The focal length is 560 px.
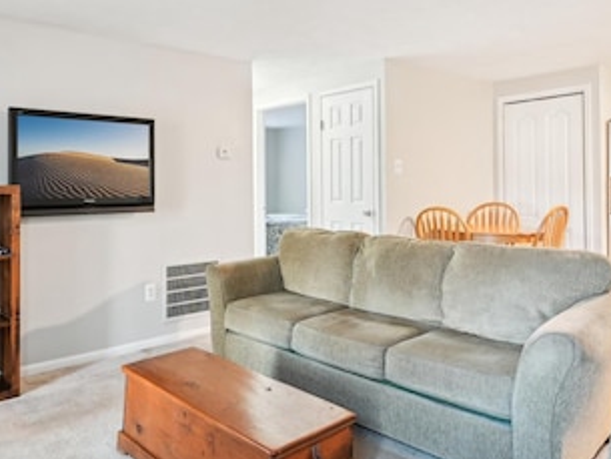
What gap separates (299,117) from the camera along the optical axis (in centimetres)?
872

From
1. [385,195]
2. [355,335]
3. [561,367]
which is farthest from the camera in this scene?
[385,195]

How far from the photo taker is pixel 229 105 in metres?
4.37

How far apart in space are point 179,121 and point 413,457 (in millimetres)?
2704

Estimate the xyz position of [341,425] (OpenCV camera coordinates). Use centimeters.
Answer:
(10, 64, 192)

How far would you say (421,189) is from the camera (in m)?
5.25

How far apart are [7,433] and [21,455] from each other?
26 cm

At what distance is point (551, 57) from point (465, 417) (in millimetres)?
3704

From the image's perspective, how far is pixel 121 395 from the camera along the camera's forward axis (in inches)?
118

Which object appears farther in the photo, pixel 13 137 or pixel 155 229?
pixel 155 229

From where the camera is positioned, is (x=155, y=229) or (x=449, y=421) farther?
(x=155, y=229)

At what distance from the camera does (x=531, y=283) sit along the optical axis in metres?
2.63

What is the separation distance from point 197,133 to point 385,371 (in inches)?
94.8

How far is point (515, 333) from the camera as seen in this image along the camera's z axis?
2.61 metres

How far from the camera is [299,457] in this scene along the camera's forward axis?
178 centimetres

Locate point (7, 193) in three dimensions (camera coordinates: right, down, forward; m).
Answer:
(-1.63, -0.19, 2.84)

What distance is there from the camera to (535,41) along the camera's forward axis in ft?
14.3

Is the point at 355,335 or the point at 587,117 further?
the point at 587,117

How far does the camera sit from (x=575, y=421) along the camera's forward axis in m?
2.16

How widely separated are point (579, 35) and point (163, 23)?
2.94 metres

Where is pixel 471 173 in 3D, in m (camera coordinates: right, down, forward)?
(1.60, -0.58, 5.88)

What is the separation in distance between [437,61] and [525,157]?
164cm

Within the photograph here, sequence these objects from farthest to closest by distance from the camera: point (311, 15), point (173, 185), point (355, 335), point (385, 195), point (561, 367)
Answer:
1. point (385, 195)
2. point (173, 185)
3. point (311, 15)
4. point (355, 335)
5. point (561, 367)
